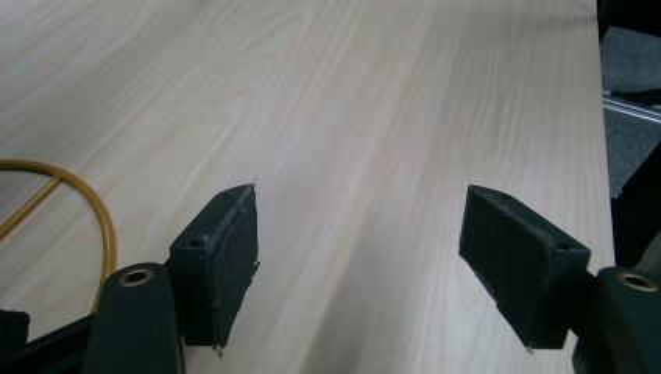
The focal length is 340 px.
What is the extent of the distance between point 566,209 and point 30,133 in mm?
322

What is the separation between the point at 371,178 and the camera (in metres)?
0.196

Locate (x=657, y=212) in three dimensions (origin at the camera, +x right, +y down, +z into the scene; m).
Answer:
(0.395, 0.031, 0.407)

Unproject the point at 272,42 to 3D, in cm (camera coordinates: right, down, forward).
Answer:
(-4.5, -11.1, 26.0)

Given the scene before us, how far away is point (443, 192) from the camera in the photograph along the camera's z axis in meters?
0.193

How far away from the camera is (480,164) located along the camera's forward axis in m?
0.205

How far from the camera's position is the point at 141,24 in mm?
268

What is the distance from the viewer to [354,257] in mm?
171

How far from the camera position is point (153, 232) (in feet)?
0.572

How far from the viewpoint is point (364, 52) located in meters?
0.257

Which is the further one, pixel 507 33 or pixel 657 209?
pixel 657 209

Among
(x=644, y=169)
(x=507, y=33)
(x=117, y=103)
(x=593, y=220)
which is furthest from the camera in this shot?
(x=644, y=169)

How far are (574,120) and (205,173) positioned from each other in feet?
0.794

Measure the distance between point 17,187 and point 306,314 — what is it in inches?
6.86

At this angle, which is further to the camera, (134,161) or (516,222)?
(134,161)

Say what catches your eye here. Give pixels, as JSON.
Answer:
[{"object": "ring", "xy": [105, 226]}]

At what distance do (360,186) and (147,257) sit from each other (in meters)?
0.117

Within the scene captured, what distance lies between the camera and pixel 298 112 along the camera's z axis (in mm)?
222
